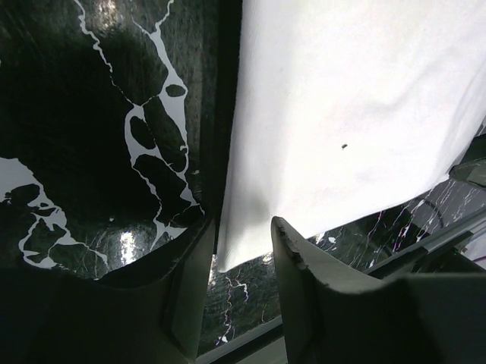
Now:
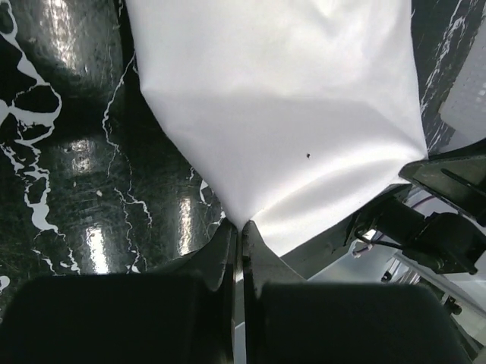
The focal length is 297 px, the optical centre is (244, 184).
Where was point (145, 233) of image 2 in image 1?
[240, 308]
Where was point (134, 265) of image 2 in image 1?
[224, 336]
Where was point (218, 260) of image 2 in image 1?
on the gripper
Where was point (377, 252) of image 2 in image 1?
hidden
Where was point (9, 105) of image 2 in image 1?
[166, 225]
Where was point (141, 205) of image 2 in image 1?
[243, 286]
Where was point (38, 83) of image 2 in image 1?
[191, 204]
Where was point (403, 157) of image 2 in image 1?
out of view
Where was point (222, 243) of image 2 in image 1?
on the gripper
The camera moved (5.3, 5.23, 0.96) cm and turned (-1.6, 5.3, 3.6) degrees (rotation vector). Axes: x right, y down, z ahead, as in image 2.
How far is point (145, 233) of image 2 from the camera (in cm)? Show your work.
Same point in image 1: (240, 308)
Lens distortion: small
Corrected for the turn = (240, 308) rotated by (1.6, -5.3, -3.6) degrees = (220, 300)
Disparity in x = 220 − 145 = 75 px
Pixels from centre = 220 − 244 = -24 px
Depth = (focal length × move right − pixels from centre × move ahead) / disparity = (297 × 5.3 − (-24) × 0.96) / 75 = (1574.1 − (-23.04)) / 75 = 1597.14 / 75 = 21.3 cm
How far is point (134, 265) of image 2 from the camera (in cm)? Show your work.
Same point in image 1: (224, 336)
Lens distortion: small
Corrected for the turn = (224, 336) rotated by (1.6, -5.3, -3.6) degrees = (206, 329)
Disparity in x = 206 − 134 = 72 px
Pixels from centre = 206 − 244 = -38 px
Depth = (focal length × move right − pixels from centre × move ahead) / disparity = (297 × 5.3 − (-38) × 0.96) / 72 = (1574.1 − (-36.48)) / 72 = 1610.58 / 72 = 22.4 cm
